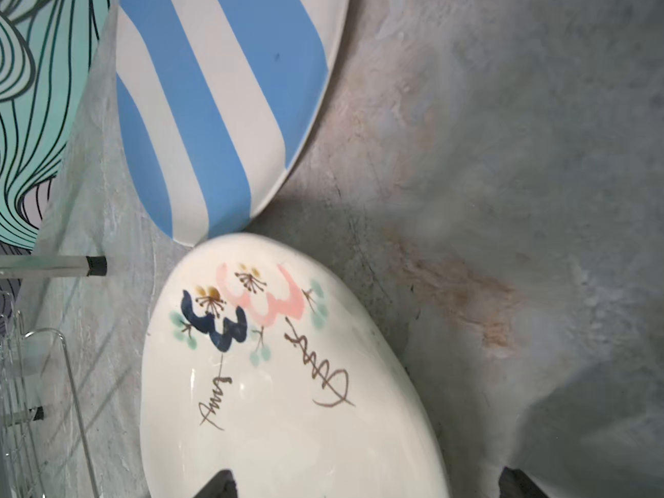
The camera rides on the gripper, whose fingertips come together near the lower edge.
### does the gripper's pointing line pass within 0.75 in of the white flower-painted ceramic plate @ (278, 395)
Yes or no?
no

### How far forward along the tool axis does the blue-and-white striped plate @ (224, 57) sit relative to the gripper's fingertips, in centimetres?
14.2 cm

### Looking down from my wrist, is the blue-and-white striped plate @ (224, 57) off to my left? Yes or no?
yes

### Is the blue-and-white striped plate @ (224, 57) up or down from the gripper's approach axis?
up

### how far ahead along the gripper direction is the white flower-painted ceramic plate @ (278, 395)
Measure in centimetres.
5.8 cm

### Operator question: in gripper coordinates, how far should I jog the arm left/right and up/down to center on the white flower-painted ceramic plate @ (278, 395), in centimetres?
left by 3.8 cm / down by 2.2 cm

